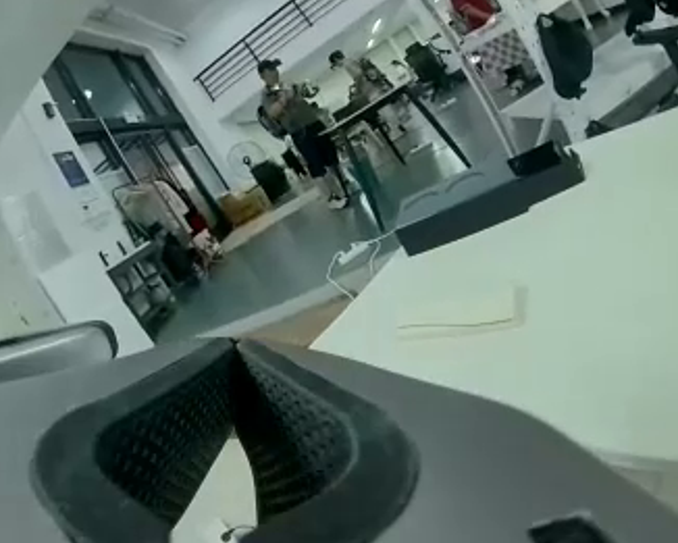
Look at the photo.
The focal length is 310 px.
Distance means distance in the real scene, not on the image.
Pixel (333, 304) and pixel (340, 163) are 1.71 meters apart.
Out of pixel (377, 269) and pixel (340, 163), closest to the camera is pixel (377, 269).
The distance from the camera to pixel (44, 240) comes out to 1.79 meters.
